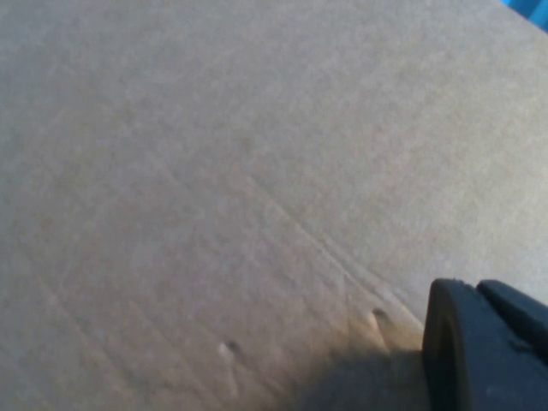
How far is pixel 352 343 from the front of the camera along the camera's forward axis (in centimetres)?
13.6

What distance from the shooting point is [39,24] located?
0.578 feet

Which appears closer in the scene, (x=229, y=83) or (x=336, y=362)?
(x=336, y=362)

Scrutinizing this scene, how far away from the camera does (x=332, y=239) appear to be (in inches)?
5.98

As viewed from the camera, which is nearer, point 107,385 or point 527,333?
point 527,333

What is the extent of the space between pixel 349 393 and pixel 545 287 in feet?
0.24

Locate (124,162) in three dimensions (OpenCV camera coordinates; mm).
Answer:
(-42, -15, 152)

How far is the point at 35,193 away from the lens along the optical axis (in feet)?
0.46

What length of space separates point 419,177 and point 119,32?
0.372 feet

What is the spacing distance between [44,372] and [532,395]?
0.10 m

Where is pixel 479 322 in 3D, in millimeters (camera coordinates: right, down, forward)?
(39, 20, 96)

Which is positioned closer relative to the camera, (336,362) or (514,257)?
(336,362)

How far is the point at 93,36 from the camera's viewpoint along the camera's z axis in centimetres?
17.8

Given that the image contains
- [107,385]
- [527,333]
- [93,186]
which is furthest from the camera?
[93,186]

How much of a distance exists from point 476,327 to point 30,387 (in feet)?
0.31

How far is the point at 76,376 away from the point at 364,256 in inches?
3.23

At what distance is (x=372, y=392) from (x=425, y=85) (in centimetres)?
11.9

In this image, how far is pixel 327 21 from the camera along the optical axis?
207 millimetres

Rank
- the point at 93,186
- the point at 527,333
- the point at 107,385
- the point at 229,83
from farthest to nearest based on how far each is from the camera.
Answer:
the point at 229,83 > the point at 93,186 > the point at 107,385 > the point at 527,333

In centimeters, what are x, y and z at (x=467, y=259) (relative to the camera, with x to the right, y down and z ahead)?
(6.0, 1.4, 15.7)

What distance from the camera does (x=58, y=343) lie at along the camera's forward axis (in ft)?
0.40

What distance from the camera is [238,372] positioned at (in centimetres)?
12.6

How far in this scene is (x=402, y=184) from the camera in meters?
0.17
